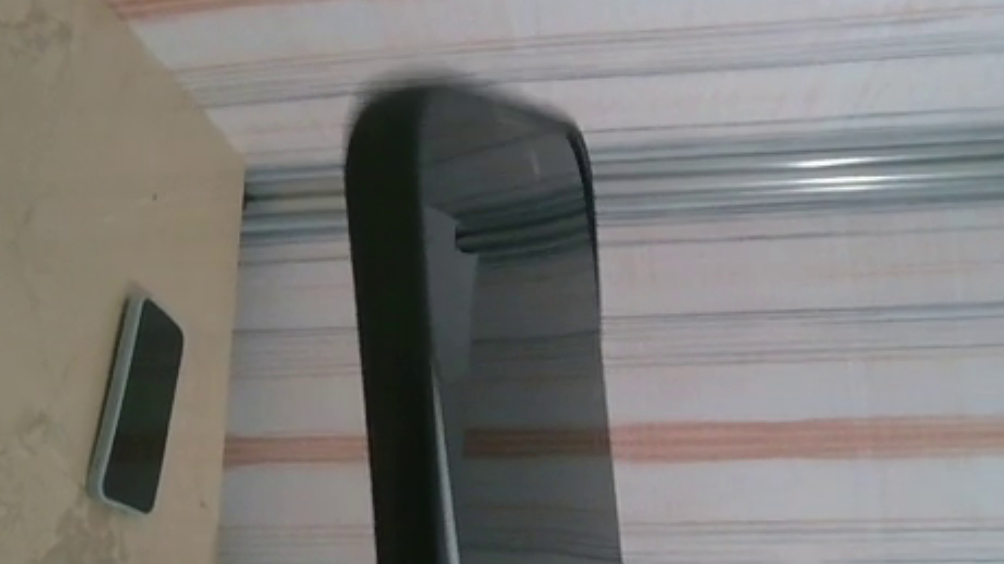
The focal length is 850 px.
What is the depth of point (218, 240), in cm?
75.7
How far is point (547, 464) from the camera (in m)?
0.138
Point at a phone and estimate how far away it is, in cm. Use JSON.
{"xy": [131, 436], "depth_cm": 58.8}
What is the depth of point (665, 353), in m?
0.797
